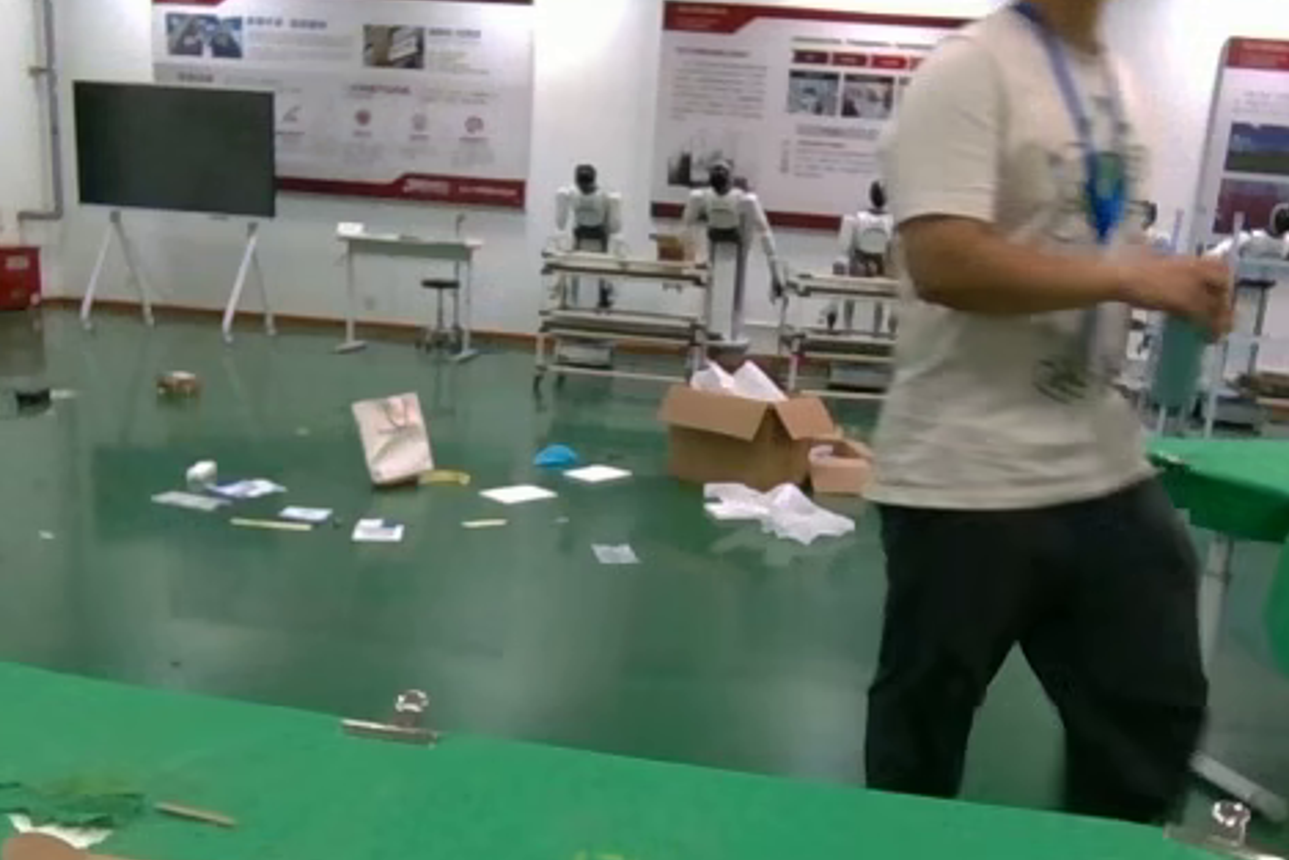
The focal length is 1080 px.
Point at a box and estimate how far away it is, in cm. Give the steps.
Location: (724, 438)
Edge pixels: (670, 434), (812, 444)
Size in pixels = sqrt((812 - 670)^2 + (444 - 434)^2) = 142 px
True size ≈ 61.0 cm
Distance from the camera = focal length * true size / size in pixels = 1080 * 61.0 / 142 = 463.9 cm
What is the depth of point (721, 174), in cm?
650.8
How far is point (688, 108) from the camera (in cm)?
682.1
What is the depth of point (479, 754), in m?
0.780
